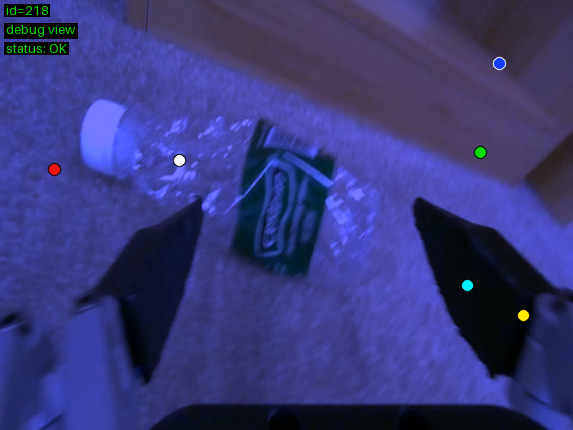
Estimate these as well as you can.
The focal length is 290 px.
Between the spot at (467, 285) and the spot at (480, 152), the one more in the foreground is the spot at (467, 285).
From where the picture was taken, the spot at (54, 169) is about 165 millimeters away.
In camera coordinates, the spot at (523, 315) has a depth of 75 millimeters.
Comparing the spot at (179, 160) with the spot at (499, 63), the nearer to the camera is the spot at (179, 160).
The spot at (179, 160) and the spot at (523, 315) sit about 155 millimeters from each other.
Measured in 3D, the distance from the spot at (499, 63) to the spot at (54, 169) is 595 millimeters.
